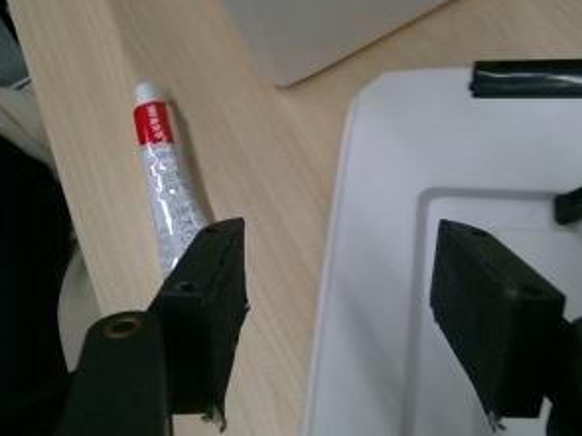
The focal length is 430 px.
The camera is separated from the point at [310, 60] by 0.225 metres.
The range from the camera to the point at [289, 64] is 0.222 metres.
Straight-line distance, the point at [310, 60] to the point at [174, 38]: 0.107 metres.
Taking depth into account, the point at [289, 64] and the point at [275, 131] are 0.036 metres apart.
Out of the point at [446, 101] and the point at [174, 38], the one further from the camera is the point at [174, 38].
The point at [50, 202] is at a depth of 0.337 metres.
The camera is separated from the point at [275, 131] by 0.236 metres.
